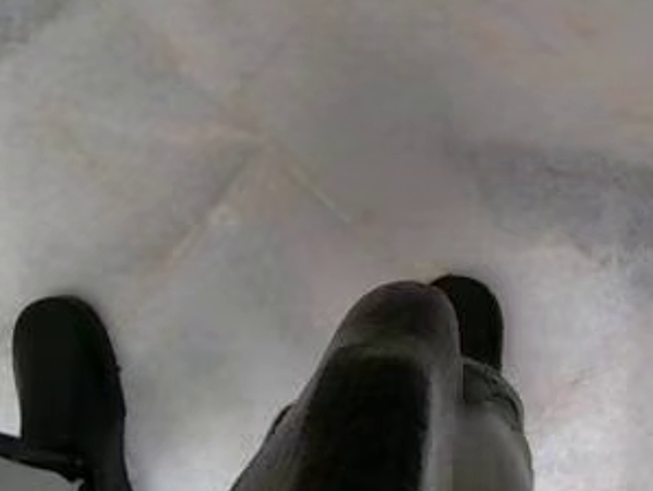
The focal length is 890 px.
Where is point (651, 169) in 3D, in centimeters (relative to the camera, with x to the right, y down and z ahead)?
(22.8, -5.4, 59.6)

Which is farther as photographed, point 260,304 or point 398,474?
point 260,304

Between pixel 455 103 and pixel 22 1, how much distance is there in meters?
0.327

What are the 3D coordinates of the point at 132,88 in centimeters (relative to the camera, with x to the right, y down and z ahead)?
(-13.9, -11.4, 66.6)

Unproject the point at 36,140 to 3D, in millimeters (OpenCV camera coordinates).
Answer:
(-210, -76, 678)

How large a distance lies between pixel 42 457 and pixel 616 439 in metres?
0.374

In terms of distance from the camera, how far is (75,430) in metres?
0.616

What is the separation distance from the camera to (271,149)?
2.116 feet

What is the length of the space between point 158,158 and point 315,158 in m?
0.115

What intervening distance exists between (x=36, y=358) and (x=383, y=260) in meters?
0.247

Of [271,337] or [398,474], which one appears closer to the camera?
[398,474]

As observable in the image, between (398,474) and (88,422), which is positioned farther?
(88,422)

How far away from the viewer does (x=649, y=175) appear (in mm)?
596

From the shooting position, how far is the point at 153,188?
2.167 feet

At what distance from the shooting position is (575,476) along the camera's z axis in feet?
1.981

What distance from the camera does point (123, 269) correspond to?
0.664 m

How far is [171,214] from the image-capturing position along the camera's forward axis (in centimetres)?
65.8

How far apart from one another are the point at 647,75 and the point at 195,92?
324 mm

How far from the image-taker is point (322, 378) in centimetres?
7.7

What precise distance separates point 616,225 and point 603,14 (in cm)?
15.0

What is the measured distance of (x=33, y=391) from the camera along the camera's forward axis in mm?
628
